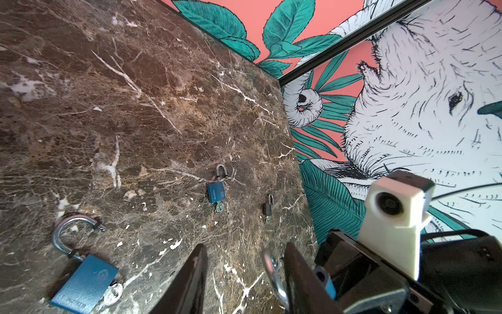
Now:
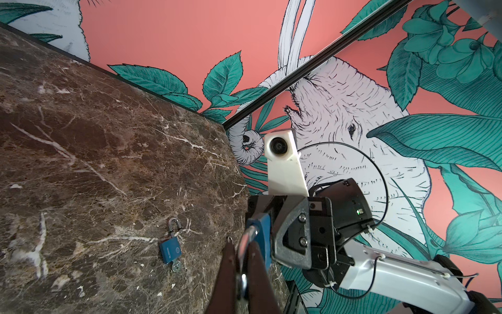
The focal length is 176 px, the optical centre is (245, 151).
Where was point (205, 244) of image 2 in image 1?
[247, 195]
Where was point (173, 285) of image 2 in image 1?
[216, 222]
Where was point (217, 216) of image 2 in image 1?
[261, 172]
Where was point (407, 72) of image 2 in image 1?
out of view
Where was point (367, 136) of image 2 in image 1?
[479, 111]
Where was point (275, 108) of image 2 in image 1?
[346, 64]
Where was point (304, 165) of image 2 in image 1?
[370, 139]
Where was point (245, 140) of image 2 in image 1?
[300, 99]
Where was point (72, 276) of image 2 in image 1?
[138, 192]
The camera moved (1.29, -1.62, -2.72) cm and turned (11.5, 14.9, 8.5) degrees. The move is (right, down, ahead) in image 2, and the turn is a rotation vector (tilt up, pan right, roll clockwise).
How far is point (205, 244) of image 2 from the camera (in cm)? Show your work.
Same point in image 1: (247, 195)
Lens distortion: small, but non-square pixels can throw off triangulation
Depth ≈ 42.7 cm
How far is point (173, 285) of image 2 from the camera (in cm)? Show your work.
Same point in image 1: (216, 222)
Lens distortion: small, but non-square pixels can throw off triangulation
Depth ≈ 32.1 cm
